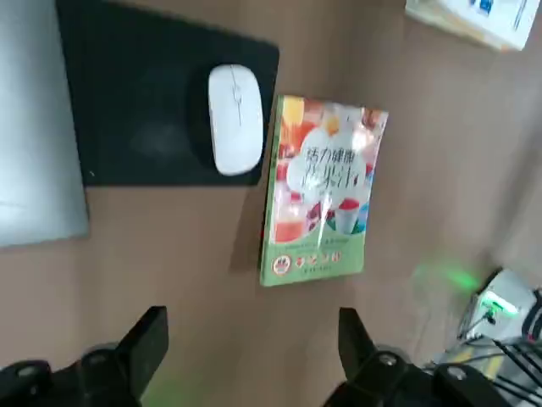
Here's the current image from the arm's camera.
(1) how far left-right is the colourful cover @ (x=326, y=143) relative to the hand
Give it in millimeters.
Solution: Right 74mm.
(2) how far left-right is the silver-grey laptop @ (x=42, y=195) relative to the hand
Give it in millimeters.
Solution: Left 196mm.
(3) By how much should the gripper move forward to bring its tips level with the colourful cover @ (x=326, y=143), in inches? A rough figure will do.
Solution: 11in.
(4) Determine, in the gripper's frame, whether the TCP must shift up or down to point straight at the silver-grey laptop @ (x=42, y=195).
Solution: Up.
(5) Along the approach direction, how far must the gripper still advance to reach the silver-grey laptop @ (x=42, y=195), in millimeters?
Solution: 134mm.
